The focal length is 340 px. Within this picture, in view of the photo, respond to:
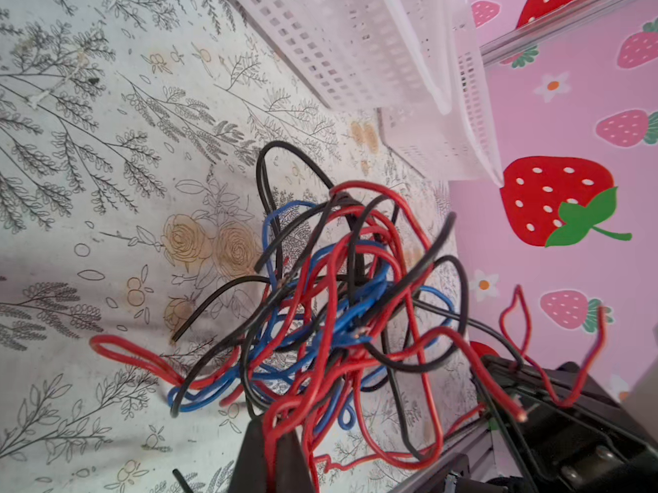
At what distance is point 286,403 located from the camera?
0.094 m

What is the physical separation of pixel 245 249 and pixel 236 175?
0.048 metres

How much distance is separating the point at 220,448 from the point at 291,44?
0.276m

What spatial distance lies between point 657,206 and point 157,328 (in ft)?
2.589

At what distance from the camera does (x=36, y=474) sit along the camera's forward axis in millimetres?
108

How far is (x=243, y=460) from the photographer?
74mm

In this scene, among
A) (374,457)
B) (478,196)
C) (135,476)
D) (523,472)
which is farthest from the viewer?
(478,196)

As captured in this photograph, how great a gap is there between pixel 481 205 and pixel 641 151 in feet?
0.800

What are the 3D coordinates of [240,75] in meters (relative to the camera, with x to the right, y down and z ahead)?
(-0.068, -0.120, 0.242)

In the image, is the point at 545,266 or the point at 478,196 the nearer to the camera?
the point at 545,266

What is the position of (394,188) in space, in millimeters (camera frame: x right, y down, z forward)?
(84, -74, 483)

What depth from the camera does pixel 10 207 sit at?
0.366 feet

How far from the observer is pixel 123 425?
0.448 feet

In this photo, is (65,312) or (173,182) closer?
(65,312)

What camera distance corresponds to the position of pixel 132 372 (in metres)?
0.144

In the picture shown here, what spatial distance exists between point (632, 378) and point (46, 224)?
0.797 m

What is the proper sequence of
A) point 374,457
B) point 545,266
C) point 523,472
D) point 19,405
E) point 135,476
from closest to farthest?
point 19,405 → point 135,476 → point 523,472 → point 374,457 → point 545,266

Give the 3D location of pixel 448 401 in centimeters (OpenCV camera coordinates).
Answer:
(16.7, 21.2, 52.8)

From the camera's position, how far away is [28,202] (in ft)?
0.384

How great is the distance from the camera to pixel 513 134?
0.789m

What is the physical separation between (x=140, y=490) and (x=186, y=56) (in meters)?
0.226

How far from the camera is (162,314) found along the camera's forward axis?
0.161 m

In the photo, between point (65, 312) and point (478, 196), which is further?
point (478, 196)
